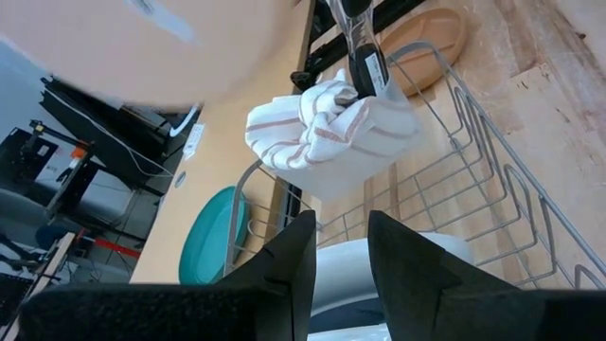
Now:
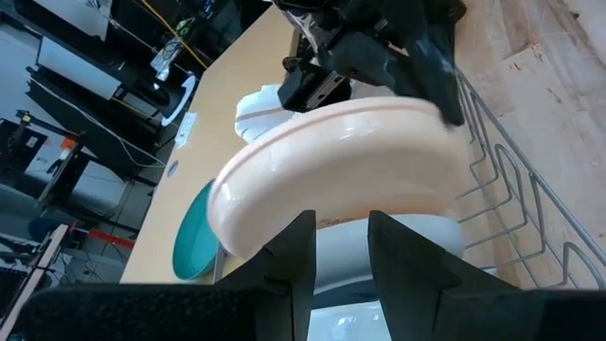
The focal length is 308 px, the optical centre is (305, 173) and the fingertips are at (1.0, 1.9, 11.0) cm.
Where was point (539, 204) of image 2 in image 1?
[549, 224]
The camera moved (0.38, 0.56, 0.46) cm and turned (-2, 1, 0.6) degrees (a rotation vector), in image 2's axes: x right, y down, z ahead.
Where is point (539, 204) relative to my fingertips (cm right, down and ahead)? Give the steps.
Match in image 1: (549, 224)
Lens distortion: small
With the camera's turn undone = (549, 224) rotated by (2, -1, -0.6) degrees = (540, 210)
Disparity in y = 210 - 204 = 6 px, too small to triangulate
Estimated depth ≈ 28.1 cm
Right of the camera ≈ 21.6 cm
Down from the camera ≈ 2.8 cm
From the fingertips = (right, down, depth) - fingertips = (21.6, 2.8, 28.1) - (1.0, 1.9, 11.0) = (20.6, 0.9, 17.1) cm
Is that point where the fingertips would close? no
